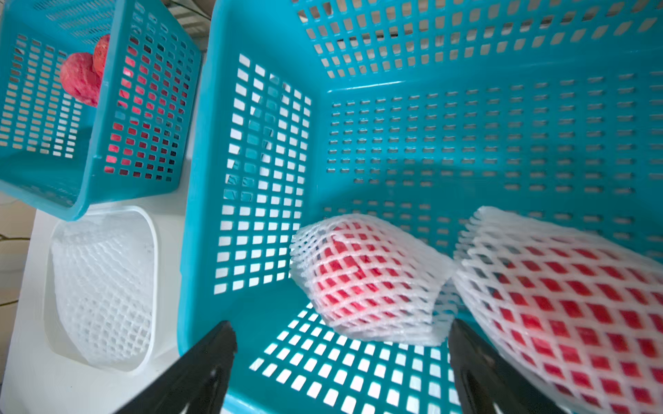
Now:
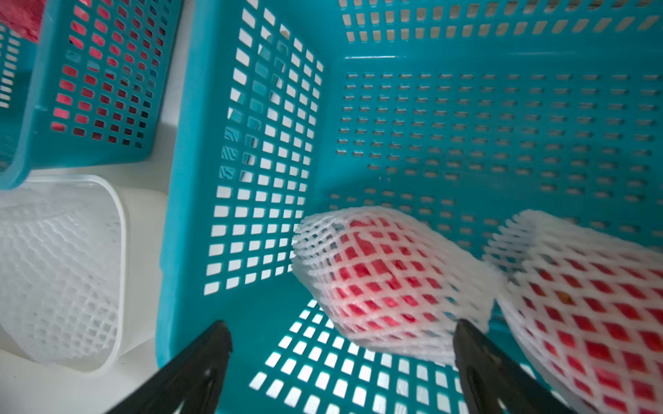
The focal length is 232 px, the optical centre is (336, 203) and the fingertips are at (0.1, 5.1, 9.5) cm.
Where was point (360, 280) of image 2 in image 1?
[334, 274]
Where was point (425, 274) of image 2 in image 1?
[385, 265]
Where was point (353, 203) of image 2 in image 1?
[341, 213]
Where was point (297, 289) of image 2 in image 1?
[295, 292]
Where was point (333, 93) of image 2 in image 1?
[322, 121]
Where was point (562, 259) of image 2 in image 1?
[500, 245]
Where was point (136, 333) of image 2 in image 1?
[166, 339]
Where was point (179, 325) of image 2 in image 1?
[194, 318]
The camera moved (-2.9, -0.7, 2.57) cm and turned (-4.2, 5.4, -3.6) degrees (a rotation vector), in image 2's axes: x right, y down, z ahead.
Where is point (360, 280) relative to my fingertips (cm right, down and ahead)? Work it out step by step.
Match in image 1: (334, 274)
Lens distortion: small
Without the rotation = (334, 274) rotated by (4.2, -5.4, 3.6) degrees = (308, 255)
Shift in x = 308 - 360 = -52 px
Pixels from centre = 308 - 336 = -28 px
Depth = (focal length × move right - pixels from centre × move ahead) / shift = (232 × (-2.9) - (-28) × 2.57) / (-52) = (-672.8 - (-71.96)) / (-52) = -600.84 / (-52) = 11.6 cm
Right of the camera ≈ 1.2 cm
Down from the camera ≈ 3.6 cm
Offset = (right, down, depth) - fingertips = (1.2, 3.6, 11.6) - (0.1, 5.1, 9.5) = (1.1, -1.5, 2.1) cm
Between the fingers? no
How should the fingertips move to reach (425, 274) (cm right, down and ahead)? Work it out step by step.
Match in image 1: (385, 265)
Lens distortion: small
Without the rotation = (385, 265) rotated by (4.2, -5.4, 3.6) degrees = (359, 249)
Shift in x = 359 - 425 = -66 px
Pixels from centre = 359 - 336 = 23 px
Depth = (focal length × move right - pixels from centre × move ahead) / shift = (232 × (-2.9) - 23 × 2.57) / (-66) = (-672.8 - 59.11) / (-66) = -731.91 / (-66) = 11.1 cm
Right of the camera ≈ 4.2 cm
Down from the camera ≈ 3.2 cm
Offset = (right, down, depth) - fingertips = (4.2, 3.2, 11.1) - (0.1, 5.1, 9.5) = (4.1, -1.9, 1.6) cm
Between the fingers? no
